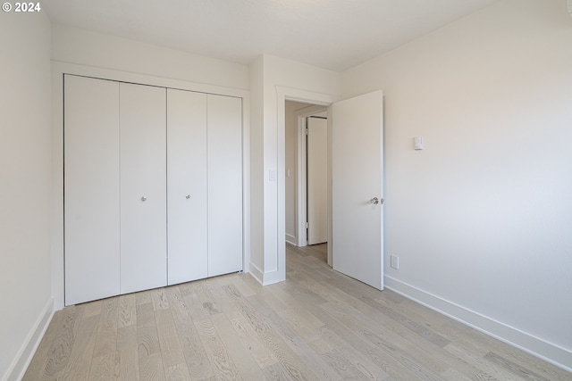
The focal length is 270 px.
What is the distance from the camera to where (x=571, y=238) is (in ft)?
5.30

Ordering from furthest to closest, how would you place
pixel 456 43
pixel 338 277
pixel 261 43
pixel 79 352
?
1. pixel 338 277
2. pixel 261 43
3. pixel 456 43
4. pixel 79 352

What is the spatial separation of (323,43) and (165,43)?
1486 millimetres

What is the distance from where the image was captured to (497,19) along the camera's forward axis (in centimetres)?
188

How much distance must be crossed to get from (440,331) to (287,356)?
1.17m

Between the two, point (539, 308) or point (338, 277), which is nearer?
point (539, 308)

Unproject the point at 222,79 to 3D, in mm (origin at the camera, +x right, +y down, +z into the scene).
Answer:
(-696, -1207, 2920)

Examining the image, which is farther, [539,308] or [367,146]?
[367,146]

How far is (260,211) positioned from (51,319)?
1.92 meters

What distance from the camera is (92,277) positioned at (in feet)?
7.79

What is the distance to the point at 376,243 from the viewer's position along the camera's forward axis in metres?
2.70

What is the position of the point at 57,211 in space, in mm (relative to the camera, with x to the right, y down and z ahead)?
(-1886, 177, 2213)

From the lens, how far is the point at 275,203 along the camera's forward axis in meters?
2.86

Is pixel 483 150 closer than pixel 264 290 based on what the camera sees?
Yes

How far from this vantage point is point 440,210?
89.5 inches

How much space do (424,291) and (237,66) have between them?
2974mm

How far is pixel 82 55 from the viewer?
7.50 ft

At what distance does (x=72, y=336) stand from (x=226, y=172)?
1.84 metres

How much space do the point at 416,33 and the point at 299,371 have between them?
274 centimetres

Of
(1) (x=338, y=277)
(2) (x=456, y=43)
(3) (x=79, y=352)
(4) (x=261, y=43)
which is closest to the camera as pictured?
(3) (x=79, y=352)

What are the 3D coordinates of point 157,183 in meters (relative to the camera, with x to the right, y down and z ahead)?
(-1.25, -0.07, 2.62)

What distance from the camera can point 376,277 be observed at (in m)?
2.71

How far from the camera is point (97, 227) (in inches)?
93.5
